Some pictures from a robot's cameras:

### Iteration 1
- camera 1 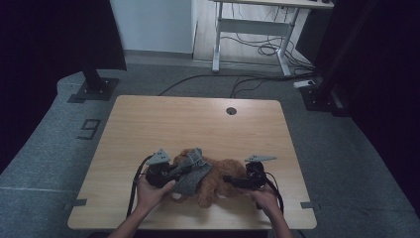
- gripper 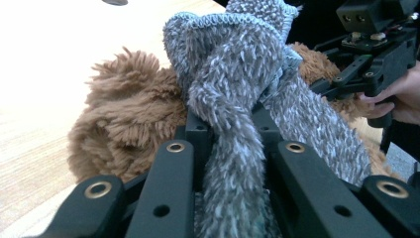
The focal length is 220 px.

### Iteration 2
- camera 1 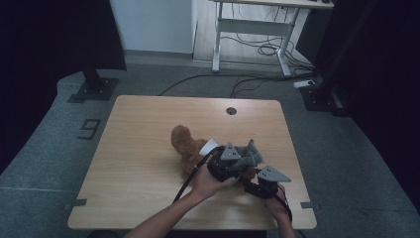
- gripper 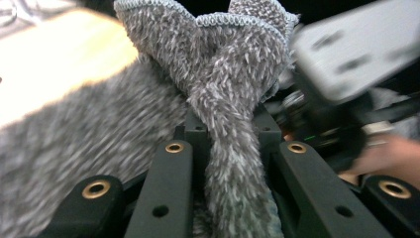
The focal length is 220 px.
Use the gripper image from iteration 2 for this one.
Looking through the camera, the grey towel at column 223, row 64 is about 9.8 cm away.
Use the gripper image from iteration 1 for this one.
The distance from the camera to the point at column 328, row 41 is 25.6 cm.
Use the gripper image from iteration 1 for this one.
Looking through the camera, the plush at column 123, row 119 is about 12.3 cm away.
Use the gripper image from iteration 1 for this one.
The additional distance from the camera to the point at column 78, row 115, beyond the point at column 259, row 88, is 11.8 cm.
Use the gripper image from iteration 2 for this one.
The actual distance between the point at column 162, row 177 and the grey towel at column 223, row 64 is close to 5.8 cm.
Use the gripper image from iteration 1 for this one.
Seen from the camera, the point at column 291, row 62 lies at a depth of 13.0 cm.
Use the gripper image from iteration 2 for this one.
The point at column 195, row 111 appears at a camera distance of 9.4 cm.
